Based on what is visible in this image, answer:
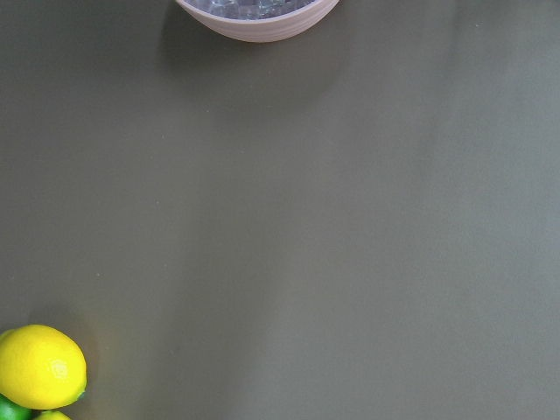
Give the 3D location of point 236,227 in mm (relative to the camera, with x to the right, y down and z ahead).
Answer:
(-45, 18, 407)

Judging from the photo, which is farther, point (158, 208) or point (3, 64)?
point (3, 64)

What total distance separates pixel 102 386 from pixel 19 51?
37.6 centimetres

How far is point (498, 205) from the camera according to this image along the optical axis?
0.39 meters

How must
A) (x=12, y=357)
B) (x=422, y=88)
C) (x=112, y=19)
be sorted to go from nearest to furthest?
(x=12, y=357)
(x=422, y=88)
(x=112, y=19)

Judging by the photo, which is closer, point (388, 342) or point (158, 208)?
point (388, 342)

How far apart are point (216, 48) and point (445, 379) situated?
1.309 ft

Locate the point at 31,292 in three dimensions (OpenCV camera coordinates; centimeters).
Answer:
(-25.9, 8.7, 41.8)

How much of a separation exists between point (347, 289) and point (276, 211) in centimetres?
10.3

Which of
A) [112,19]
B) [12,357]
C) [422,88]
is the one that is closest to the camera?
[12,357]

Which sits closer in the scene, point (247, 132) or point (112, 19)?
point (247, 132)

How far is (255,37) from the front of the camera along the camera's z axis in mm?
365

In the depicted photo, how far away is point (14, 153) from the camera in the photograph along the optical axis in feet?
1.44

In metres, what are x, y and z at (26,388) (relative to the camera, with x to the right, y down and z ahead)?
(-0.220, 0.155, 0.348)

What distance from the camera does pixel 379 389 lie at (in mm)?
376

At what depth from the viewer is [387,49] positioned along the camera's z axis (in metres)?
0.41

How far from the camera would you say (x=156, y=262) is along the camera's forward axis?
410 millimetres

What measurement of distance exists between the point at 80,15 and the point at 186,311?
1.139ft

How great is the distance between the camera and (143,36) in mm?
440

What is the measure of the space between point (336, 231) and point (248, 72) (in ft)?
0.62

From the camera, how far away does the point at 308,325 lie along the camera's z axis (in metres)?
0.39

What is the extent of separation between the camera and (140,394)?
396 millimetres

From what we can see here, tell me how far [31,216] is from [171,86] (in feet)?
0.66
